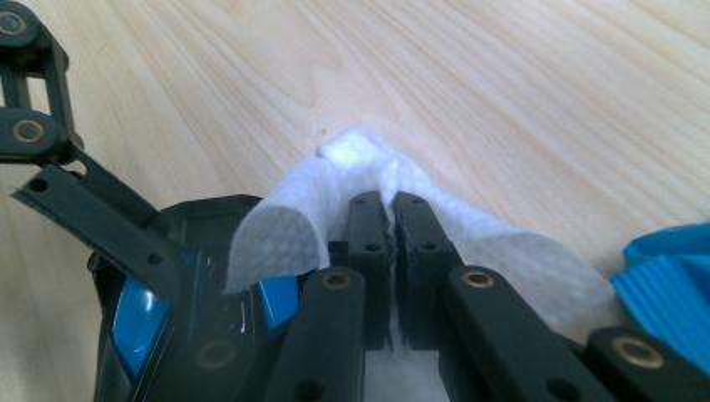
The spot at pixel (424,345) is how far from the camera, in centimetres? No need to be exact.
8 centimetres, roughly.
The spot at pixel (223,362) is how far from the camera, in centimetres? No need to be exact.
5 centimetres, roughly.
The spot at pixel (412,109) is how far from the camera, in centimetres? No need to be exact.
15 centimetres, roughly.
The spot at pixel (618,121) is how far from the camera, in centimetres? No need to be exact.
13 centimetres, roughly.
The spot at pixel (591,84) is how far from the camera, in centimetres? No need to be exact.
14 centimetres, roughly.
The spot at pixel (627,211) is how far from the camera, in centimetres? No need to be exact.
12 centimetres, roughly.
